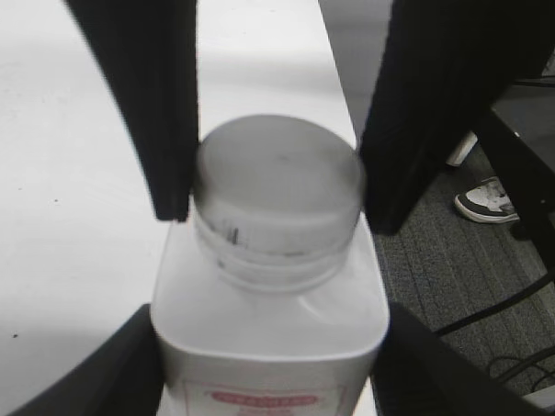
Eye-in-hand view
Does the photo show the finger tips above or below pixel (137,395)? Above.
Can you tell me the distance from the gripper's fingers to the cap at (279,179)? 0.048 m.
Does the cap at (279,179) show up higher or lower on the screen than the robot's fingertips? Higher.
